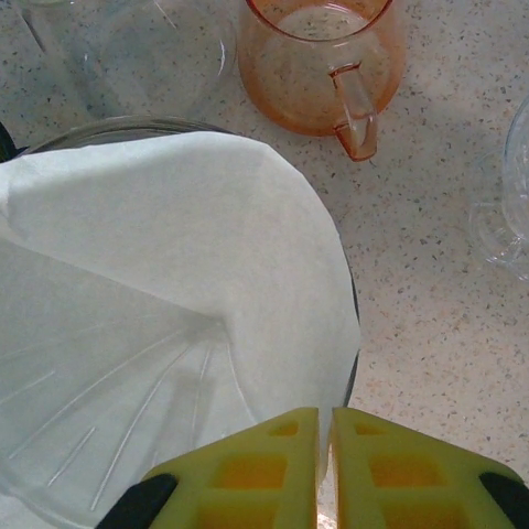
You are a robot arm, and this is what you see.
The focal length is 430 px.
[request] Along the image's horizontal, which way should someone push the orange cup seen at (321,63) to move it toward the white paper filter seen at (159,303), left or right?
A. right
B. left
[reply] B
[request] In the horizontal range covered by the white paper filter seen at (159,303) and the orange cup seen at (321,63), is the orange cup seen at (321,63) at the right or left end?
A. right
B. left
[reply] A
